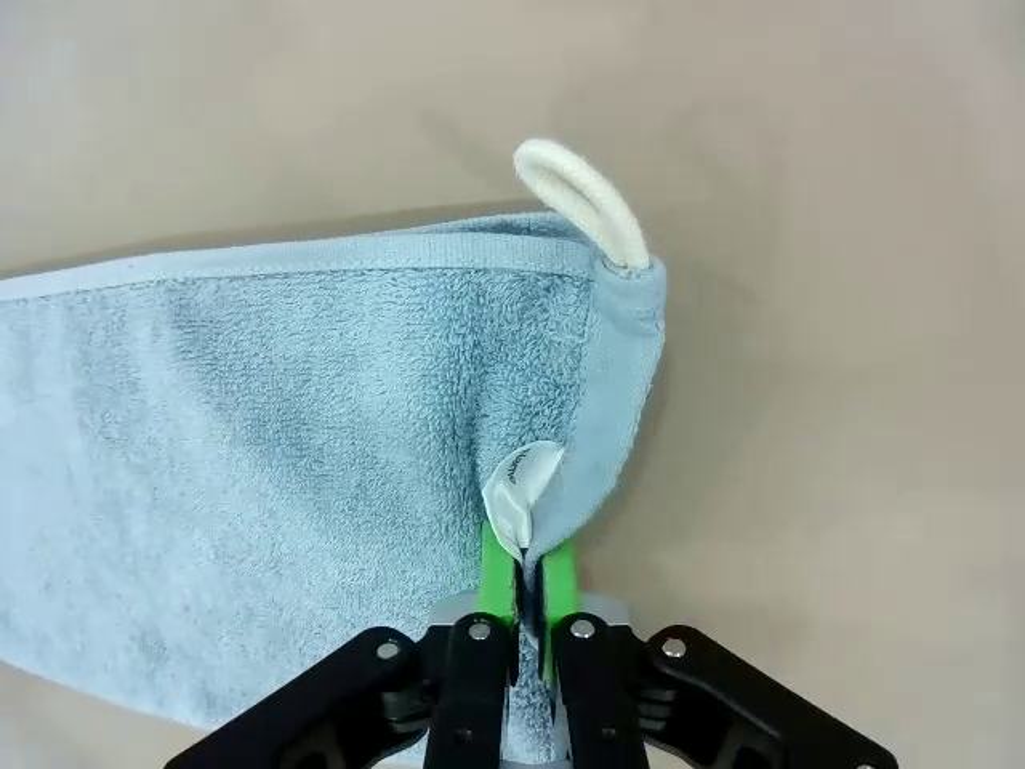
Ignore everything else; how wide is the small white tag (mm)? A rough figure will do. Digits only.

12

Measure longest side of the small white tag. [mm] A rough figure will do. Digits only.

24

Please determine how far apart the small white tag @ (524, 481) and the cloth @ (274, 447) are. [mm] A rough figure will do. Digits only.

67

